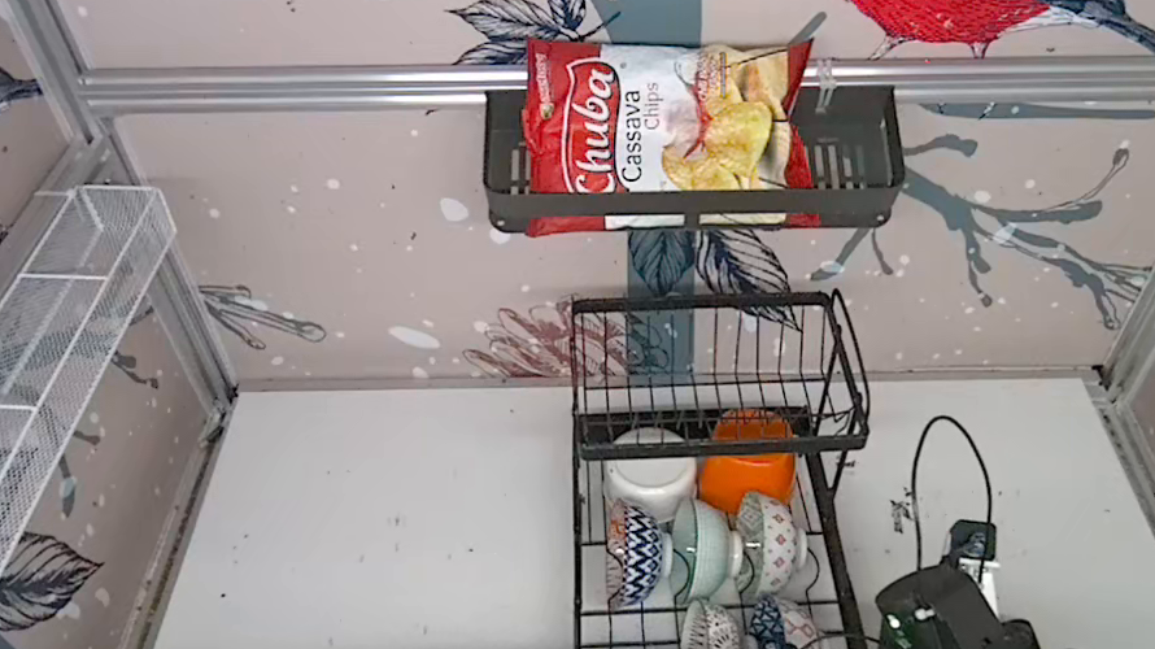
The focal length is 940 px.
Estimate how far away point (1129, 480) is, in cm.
114.6
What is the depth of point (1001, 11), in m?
0.927
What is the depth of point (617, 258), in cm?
114.9
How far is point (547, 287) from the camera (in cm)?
117.4
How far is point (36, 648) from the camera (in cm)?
89.6
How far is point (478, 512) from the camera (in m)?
1.106
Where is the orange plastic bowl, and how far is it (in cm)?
(723, 480), 103.6 cm
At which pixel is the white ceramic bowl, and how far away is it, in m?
(653, 470), 1.040 m
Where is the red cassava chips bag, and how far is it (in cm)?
(600, 120), 89.6 cm
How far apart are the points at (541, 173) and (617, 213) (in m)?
0.083
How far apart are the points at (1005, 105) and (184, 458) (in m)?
1.056
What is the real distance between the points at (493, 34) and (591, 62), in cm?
13.5
